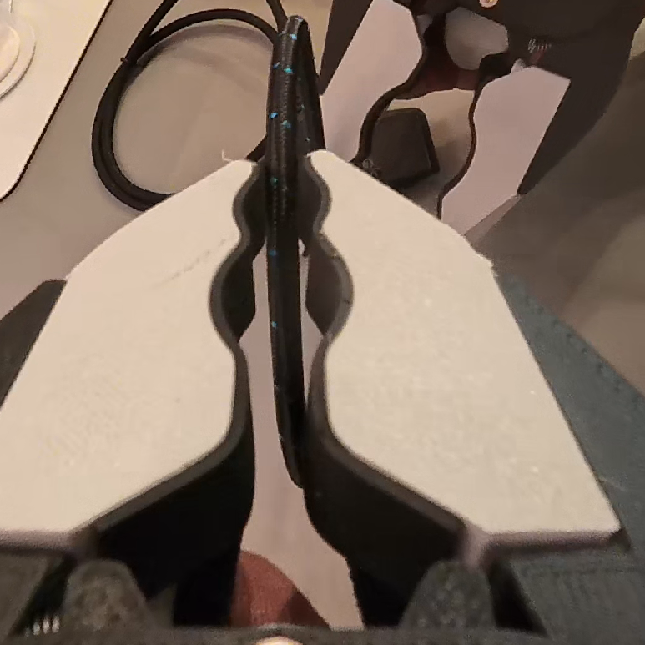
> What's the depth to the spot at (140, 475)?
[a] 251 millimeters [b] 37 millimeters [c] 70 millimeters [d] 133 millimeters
c
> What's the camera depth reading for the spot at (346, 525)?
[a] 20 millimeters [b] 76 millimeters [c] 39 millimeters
b
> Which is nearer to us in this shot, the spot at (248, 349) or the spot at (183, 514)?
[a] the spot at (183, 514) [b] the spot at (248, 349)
a
